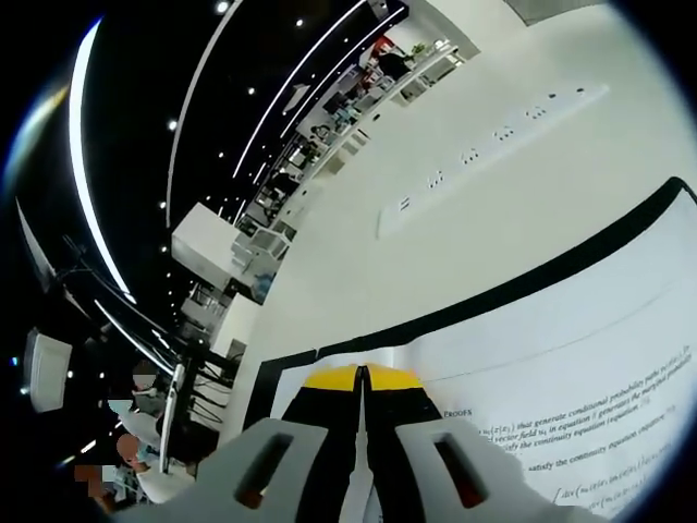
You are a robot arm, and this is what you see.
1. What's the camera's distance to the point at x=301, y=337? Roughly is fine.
26 centimetres.
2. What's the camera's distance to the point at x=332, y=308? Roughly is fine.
24 centimetres.
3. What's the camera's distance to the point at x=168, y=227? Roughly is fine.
326 centimetres.
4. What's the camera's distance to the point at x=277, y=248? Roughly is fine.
306 centimetres.
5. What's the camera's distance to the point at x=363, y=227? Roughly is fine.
30 centimetres.
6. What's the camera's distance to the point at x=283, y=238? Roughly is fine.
291 centimetres.
